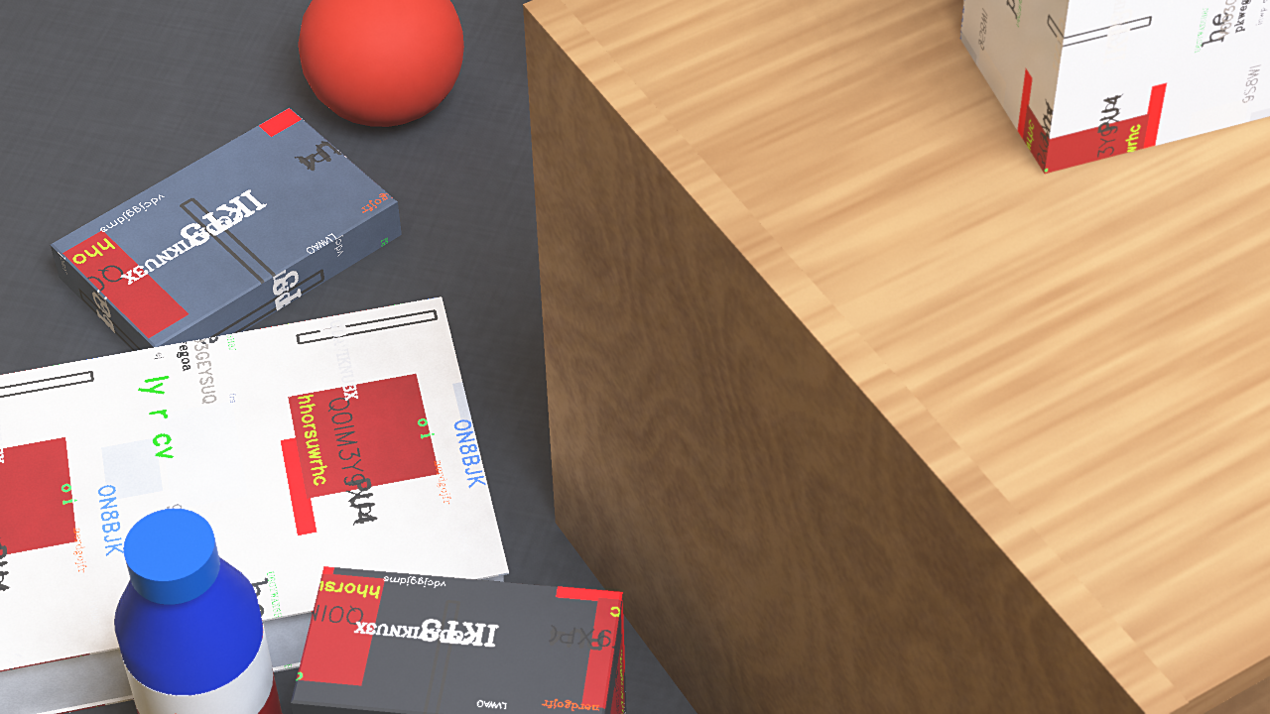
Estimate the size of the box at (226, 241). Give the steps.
Real span ≈ 12.8 cm
Endpoints: (97, 316), (357, 167)
Apparent span = √((357 - 97)² + (316 - 167)²) = 300 px
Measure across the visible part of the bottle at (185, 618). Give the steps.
Real span ≈ 4.8 cm
Endpoints: (116, 633), (258, 603)
Apparent span = √((258 - 116)² + (633 - 603)²) = 145 px
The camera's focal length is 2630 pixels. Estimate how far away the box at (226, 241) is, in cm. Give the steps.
Depth = focal length × real span / apparent span = 2630 × 12.8 / 300 = 112.2 cm
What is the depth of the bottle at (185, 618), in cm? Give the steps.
Depth = focal length × real span / apparent span = 2630 × 4.8 / 145 = 87.1 cm
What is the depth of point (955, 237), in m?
0.760
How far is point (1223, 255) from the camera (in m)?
0.753
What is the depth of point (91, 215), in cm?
114.5
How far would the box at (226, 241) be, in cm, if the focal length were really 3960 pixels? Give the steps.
Depth = focal length × real span / apparent span = 3960 × 12.8 / 300 = 169.0 cm
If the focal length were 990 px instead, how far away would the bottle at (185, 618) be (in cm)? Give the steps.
Depth = focal length × real span / apparent span = 990 × 4.8 / 145 = 32.8 cm
